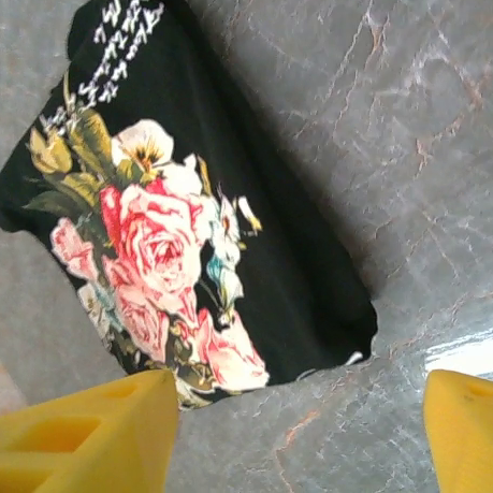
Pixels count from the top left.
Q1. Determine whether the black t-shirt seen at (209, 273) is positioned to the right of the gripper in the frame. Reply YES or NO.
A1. NO

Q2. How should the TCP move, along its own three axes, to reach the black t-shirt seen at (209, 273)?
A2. 4.9 cm to the left / 4.8 cm down / 12.7 cm forward

